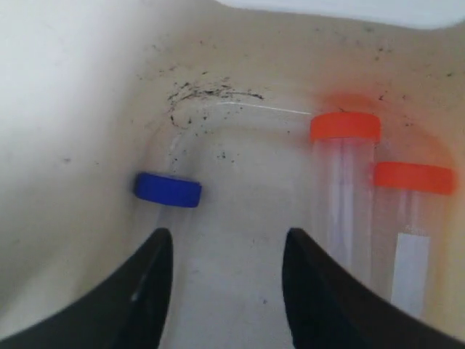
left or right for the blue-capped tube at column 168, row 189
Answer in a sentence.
The side of the gripper that the blue-capped tube at column 168, row 189 is on is the left.
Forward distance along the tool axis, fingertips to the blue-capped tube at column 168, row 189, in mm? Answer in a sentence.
Moving straight along its axis, the tool tip reaches the level of the blue-capped tube at column 168, row 189 after 75 millimetres.
